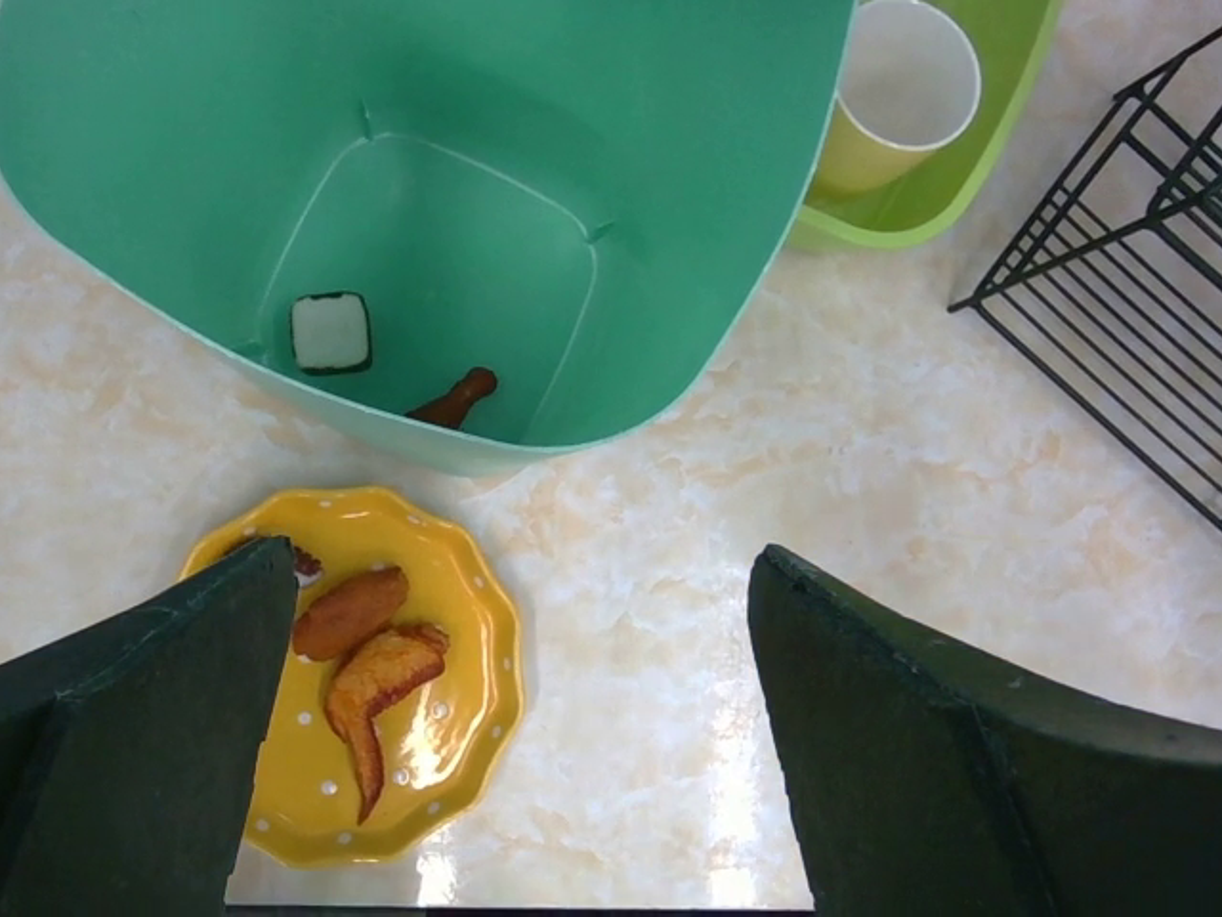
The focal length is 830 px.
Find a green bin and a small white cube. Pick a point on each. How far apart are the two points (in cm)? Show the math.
Green bin: pixel (520, 167), depth ≈ 47.7 cm
Small white cube: pixel (329, 316), depth ≈ 45.0 cm
Gap across the image ≈ 13.9 cm
Depth gap = 47.7 − 45.0 = 2.7 cm
Distance = √(gap across the image² + depth gap²) = √(13.9² + 2.7²) = 14.2 cm
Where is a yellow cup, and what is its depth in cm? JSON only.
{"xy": [907, 81], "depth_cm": 41.5}
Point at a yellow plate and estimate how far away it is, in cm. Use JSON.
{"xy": [447, 726], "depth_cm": 44.2}
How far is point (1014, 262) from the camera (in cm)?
51.9
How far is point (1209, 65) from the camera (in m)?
0.55
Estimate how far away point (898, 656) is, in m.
0.09
